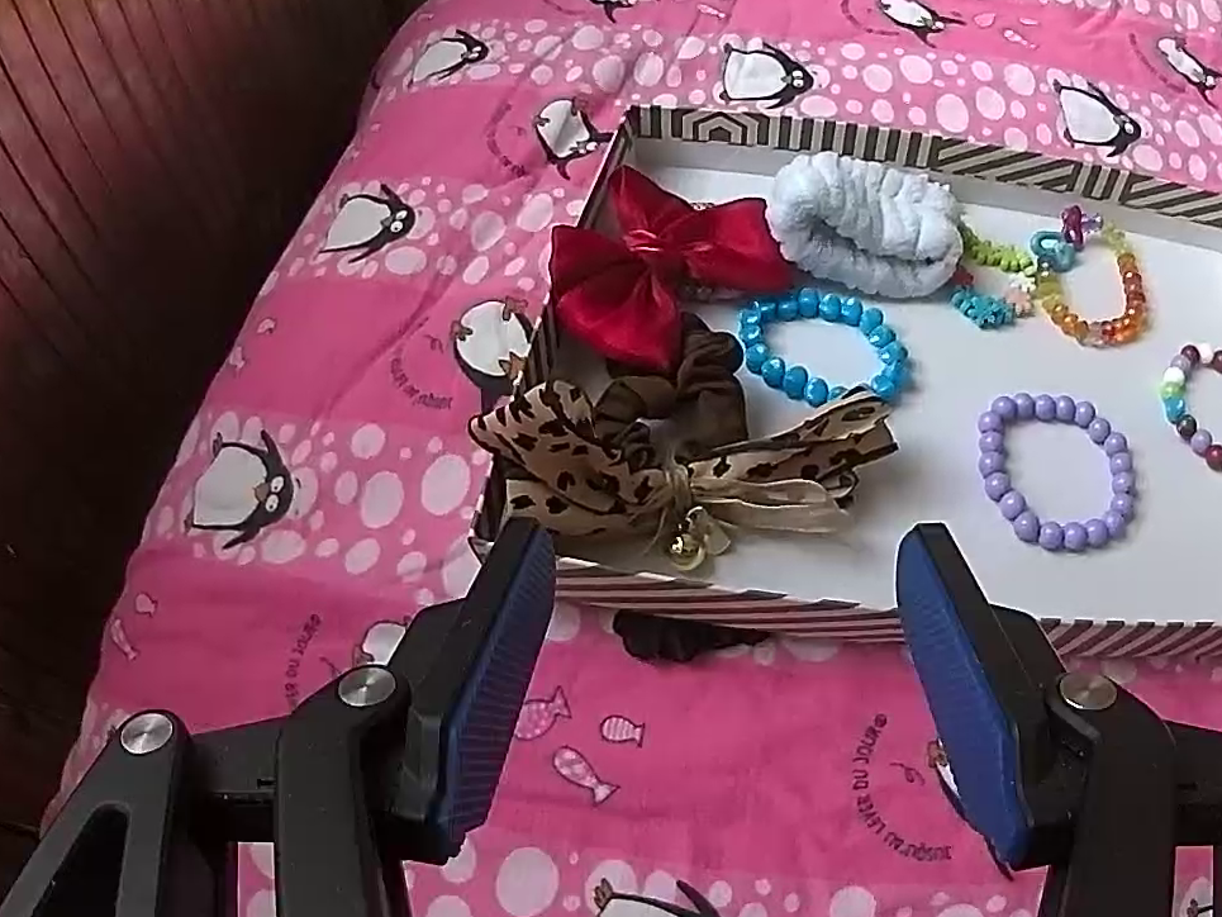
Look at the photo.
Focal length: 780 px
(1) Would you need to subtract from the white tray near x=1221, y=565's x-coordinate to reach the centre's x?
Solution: yes
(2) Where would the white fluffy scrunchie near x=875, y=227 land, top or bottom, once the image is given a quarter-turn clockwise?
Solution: bottom
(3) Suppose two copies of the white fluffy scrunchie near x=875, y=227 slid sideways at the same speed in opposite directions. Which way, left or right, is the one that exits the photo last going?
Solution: left
